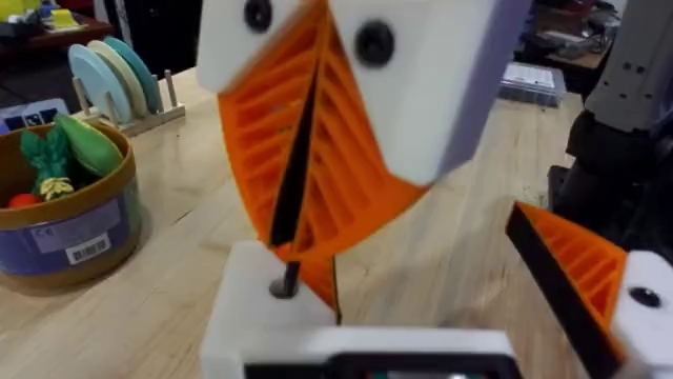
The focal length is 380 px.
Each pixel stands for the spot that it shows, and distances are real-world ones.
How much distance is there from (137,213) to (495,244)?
37.4cm

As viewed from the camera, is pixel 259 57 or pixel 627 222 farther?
pixel 627 222

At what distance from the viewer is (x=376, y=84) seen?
10.3 cm

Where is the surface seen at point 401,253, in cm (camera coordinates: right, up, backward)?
(7.1, -6.3, -40.3)

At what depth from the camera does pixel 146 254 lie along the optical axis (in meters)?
0.376

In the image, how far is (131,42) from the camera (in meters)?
2.615

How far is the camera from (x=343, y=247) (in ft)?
0.450

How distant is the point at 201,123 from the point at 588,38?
149.8 cm

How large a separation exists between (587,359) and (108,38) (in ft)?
2.071

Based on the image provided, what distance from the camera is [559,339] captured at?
334mm

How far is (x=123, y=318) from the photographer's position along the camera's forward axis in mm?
317

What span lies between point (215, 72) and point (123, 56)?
1.595 feet

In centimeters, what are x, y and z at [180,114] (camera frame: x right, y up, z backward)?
(-24.7, 12.7, -61.7)

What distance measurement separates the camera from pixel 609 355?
128 millimetres

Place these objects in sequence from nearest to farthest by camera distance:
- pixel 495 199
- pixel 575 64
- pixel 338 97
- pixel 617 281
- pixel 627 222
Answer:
pixel 338 97, pixel 617 281, pixel 627 222, pixel 495 199, pixel 575 64

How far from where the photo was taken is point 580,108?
2.551 feet

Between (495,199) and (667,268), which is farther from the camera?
(495,199)

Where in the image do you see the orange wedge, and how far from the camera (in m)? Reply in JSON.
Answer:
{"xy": [328, 298], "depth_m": 0.137}
